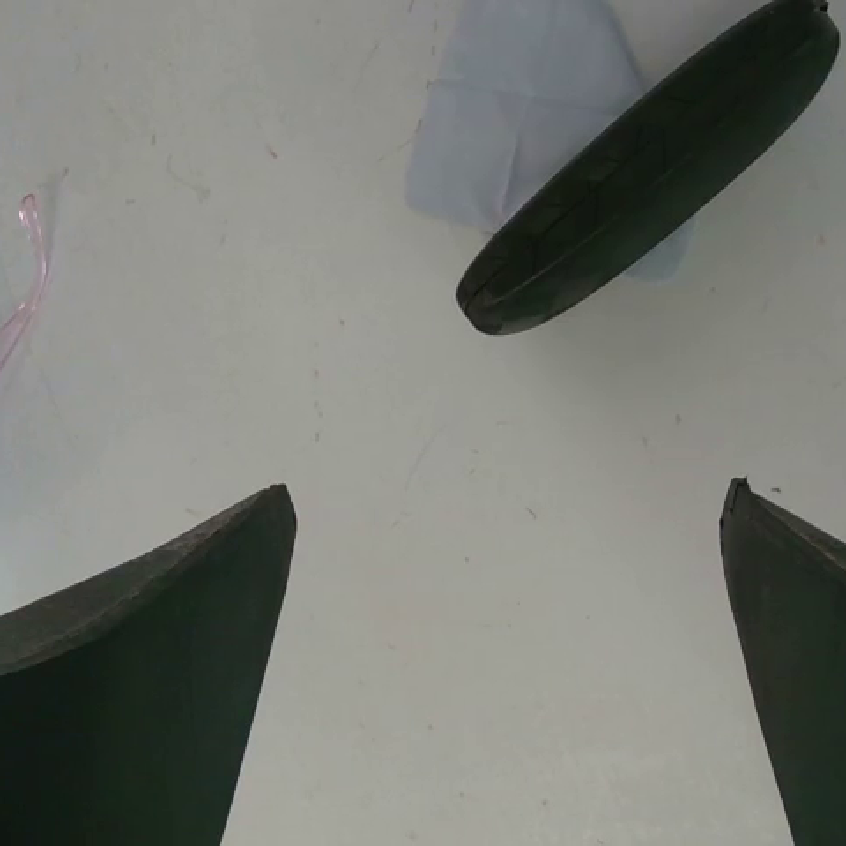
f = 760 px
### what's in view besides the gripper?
A dark oblong object, a thin creased cloth and a clear pinkish strip at the left edge, all on a pale scuffed surface.

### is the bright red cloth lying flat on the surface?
The cloth is lying on the surface, but it's a pale blue-grey rather than bright red.

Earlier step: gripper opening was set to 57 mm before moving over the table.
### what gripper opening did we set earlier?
The gripper opening was set to 57 mm.

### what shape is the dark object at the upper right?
It's a long, narrow oblong with rounded ends.

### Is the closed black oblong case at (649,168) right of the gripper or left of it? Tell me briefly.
The closed black oblong case at (649,168) lies to the gripper's right.

